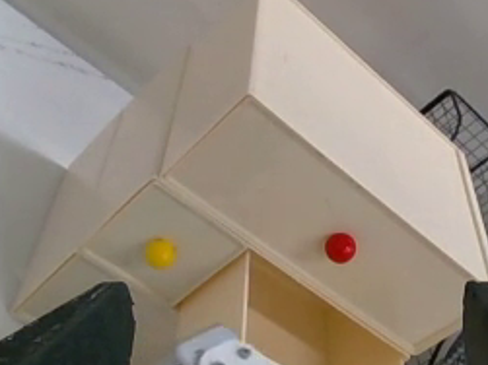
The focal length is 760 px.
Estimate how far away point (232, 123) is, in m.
0.415
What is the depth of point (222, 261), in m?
0.481
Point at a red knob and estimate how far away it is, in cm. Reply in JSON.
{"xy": [341, 243], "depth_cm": 46.5}
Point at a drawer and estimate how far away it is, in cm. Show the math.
Position in the image: (150, 214)
Opposite edges: (116, 216), (205, 278)
Apparent span = sqrt((205 - 116)**2 + (278 - 216)**2) = 108 px
Real span ~ 7.0 cm
Depth = focal length * real span / apparent span = 760 * 7.0 / 108 = 49.3 cm
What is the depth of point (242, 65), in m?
0.442
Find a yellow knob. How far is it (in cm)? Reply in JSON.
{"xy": [158, 251], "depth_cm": 46.6}
